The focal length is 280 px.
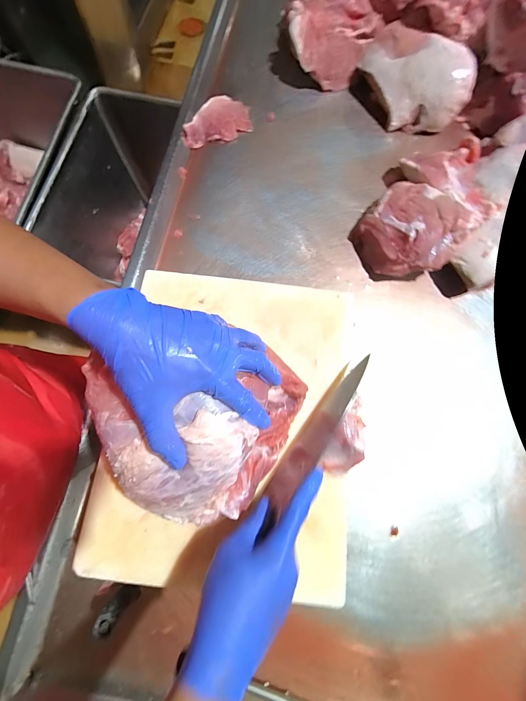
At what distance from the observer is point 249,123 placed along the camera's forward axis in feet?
2.062

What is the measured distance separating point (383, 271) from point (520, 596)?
57.3 cm

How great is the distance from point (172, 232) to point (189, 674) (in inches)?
23.82

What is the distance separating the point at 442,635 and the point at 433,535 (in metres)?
0.138

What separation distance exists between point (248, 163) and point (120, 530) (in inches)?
27.50

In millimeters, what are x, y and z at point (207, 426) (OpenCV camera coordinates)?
(-46, 63, 228)

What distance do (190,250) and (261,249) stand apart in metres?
0.143

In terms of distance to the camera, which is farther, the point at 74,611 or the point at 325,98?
the point at 325,98

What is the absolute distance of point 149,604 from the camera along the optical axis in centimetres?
41.6

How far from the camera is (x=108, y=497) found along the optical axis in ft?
1.057

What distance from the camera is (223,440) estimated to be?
235 millimetres

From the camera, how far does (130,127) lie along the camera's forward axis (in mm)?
920

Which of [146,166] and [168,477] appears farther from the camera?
[146,166]

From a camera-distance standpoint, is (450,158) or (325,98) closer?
(450,158)

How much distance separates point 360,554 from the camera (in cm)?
44.0

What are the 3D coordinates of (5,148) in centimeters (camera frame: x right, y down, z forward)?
(-99.7, -78.2, 107.6)

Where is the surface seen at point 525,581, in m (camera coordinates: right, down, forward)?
(0.414, 0.365, 0.439)

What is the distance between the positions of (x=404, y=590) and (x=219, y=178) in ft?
2.721

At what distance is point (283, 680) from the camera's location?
15.77 inches

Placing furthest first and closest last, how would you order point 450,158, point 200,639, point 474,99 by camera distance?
point 474,99 > point 450,158 > point 200,639

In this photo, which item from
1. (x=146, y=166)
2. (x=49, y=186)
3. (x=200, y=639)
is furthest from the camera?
(x=146, y=166)

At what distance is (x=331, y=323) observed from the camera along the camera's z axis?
38.4 centimetres

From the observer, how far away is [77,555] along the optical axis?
0.308 m
